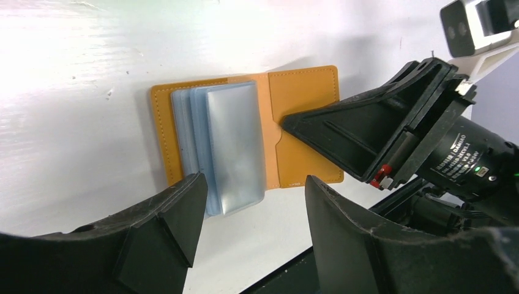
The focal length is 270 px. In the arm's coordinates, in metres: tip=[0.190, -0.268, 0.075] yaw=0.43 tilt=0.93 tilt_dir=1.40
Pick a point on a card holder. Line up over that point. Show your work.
Card holder: at (294, 91)
Going straight down, the gripper lands at: (221, 166)
Error right in the image: about 0.070 m
Error up in the image: about 0.052 m
Image right, in the arm's axes = (cos(yaw), sin(yaw)) = (cos(0.43), sin(0.43)) = (0.909, 0.417)
Image up, in the arm's axes = (-sin(yaw), cos(yaw)) = (-0.417, 0.909)
Move = error right * image right + error up * image up = 0.070 * (0.909, 0.417) + 0.052 * (-0.417, 0.909) = (0.042, 0.076) m
New position = tip + move = (0.190, -0.268) + (0.042, 0.076) = (0.232, -0.192) m
Distance to move = sqrt(0.042^2 + 0.076^2) = 0.087 m
Lined up before moving (within 0.02 m)? 0.087 >= 0.02, so no
